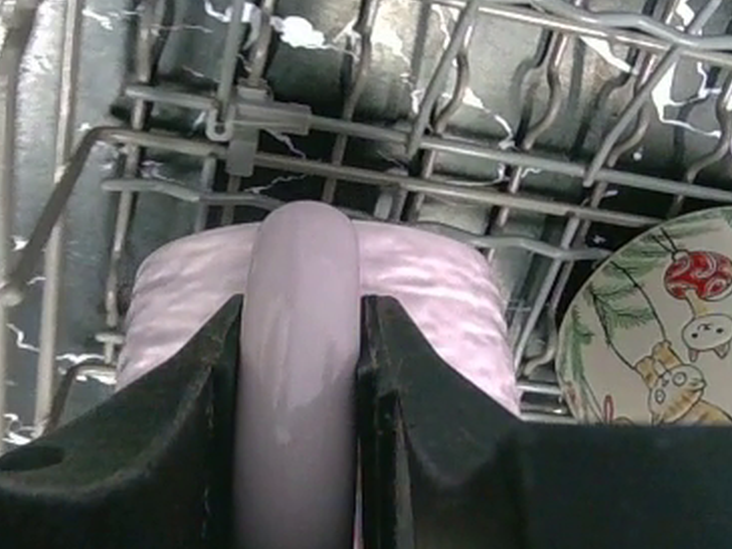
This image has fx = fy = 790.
Input: Pixel 483,105 closer than the pink mug near 443,302?
Output: no
Input: in the picture how much farther away pixel 41,202 is than pixel 230,318
(in cm)
Output: 11.5 centimeters
Input: From this vantage point, how far off is pixel 658,338, in cm?
Output: 22.4 centimeters
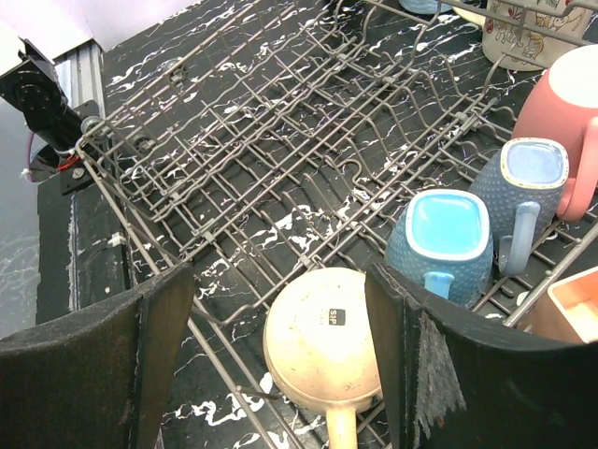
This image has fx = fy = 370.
Input: Pixel 408,334 closer than the tan cup near 322,341?
Output: yes
Input: in the picture how much farther away pixel 130,124 is than pixel 570,23
(in cm)
Output: 20.6 centimeters
Input: From this vantage point, how far off is pixel 573,417, in cm?
Output: 4.6 centimeters
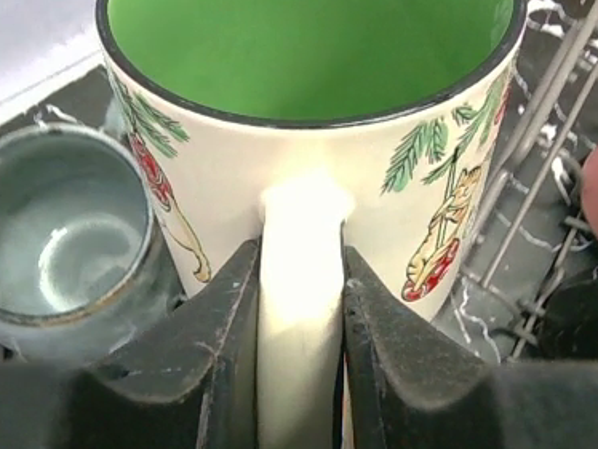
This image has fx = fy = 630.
Input: The small grey cup near 51,234 closer than pixel 379,312?
Output: no
Input: in the picture how much farther away pixel 501,237 is than the green-lined mug near 314,10
(in cm)
Output: 13.5 centimeters
Input: From this vantage point, how far off is pixel 322,222, in cm?
Output: 12.9 centimeters
